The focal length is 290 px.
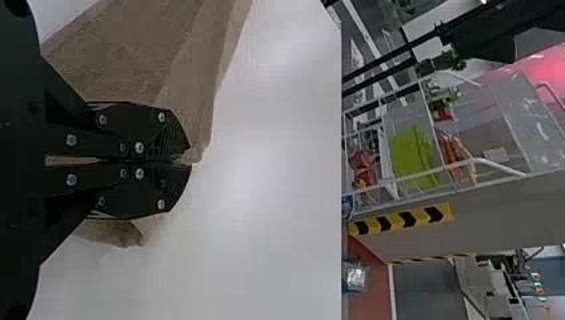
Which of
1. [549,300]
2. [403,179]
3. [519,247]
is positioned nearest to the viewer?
[403,179]

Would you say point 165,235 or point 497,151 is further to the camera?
point 497,151

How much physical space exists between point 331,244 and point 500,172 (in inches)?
69.99

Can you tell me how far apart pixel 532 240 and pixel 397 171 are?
56.01 inches

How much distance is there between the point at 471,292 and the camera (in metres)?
5.798

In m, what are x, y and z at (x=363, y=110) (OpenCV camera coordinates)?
(0.618, -0.395, 2.344)

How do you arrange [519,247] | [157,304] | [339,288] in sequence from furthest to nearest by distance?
[519,247] → [339,288] → [157,304]

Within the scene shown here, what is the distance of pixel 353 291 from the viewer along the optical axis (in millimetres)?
2036

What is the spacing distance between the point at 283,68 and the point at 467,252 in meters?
2.563

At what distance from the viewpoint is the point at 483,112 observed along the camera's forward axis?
214.7 centimetres

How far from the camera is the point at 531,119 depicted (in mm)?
1577

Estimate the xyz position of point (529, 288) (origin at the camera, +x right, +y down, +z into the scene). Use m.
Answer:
(7.758, 4.150, 9.176)

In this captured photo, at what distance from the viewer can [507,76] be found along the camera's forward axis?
179.2cm

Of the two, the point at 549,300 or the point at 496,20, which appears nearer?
the point at 496,20

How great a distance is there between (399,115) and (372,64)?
1.779 ft

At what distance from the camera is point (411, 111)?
1.873 metres

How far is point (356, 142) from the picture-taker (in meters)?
2.476

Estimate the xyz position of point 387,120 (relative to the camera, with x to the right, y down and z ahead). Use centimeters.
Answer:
(69.6, -26.5, 200.5)

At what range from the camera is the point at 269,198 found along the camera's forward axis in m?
0.464

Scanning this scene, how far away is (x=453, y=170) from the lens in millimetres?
1529

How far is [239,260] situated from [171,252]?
0.098m

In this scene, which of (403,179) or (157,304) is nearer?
(157,304)

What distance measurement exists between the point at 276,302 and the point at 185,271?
0.505 ft
